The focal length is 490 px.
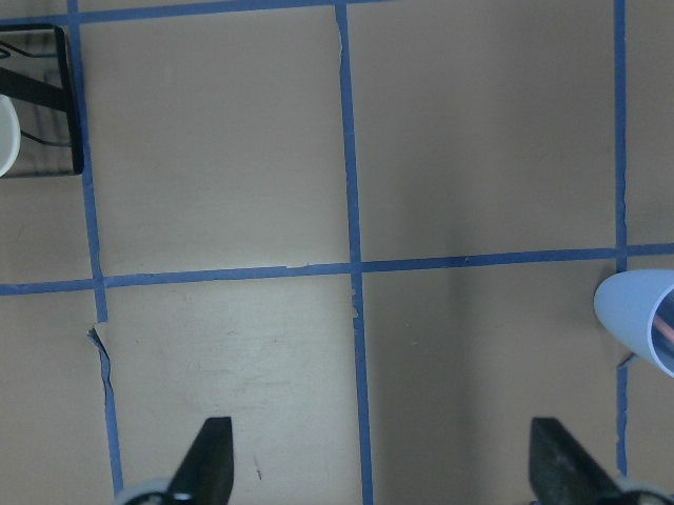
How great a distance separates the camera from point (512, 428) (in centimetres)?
45.8

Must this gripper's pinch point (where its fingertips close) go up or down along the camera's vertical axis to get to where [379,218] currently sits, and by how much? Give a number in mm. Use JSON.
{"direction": "up", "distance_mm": 90}

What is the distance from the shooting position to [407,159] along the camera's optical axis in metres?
0.439

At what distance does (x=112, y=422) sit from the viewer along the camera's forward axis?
46.7 cm

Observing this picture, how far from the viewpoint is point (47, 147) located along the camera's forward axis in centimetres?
44.2

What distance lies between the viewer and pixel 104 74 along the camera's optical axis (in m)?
0.438

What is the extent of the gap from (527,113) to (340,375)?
0.292 meters

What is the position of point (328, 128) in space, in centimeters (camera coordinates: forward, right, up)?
(43.9, -1.1, 11.3)

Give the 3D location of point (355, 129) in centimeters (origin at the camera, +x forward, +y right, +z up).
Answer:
(43.8, 1.4, 11.2)

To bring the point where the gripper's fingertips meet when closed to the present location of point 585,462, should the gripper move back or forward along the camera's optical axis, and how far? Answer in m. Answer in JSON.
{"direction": "back", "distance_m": 0.042}

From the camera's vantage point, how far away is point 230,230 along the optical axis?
44.9 cm

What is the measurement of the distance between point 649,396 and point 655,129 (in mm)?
244

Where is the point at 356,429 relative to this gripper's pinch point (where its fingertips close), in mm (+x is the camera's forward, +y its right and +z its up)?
(302, 3, -109)

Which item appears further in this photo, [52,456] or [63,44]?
[52,456]

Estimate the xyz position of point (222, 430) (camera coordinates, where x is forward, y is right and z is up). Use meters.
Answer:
(0.135, -0.032, -0.049)

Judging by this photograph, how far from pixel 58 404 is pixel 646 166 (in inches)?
23.12

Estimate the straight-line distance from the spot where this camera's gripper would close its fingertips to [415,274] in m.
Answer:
0.296

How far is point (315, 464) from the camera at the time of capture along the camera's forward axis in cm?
46.6

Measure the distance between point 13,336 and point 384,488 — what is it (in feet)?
1.252

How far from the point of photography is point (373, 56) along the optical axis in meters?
0.432

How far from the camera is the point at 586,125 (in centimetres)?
43.3

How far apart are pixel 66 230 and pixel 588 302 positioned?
484 millimetres

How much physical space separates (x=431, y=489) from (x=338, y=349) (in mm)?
162
